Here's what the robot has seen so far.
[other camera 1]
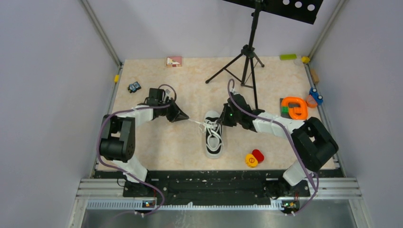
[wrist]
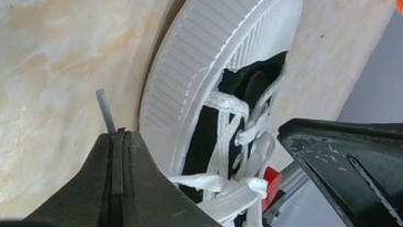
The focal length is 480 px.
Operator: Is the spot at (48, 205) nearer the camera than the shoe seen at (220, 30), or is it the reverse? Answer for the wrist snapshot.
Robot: spot at (48, 205)
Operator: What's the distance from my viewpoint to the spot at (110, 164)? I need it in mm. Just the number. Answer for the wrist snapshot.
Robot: 111
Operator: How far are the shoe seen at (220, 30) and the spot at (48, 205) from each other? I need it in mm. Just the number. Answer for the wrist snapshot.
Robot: 142
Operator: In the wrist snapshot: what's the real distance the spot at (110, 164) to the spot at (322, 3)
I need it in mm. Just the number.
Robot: 352
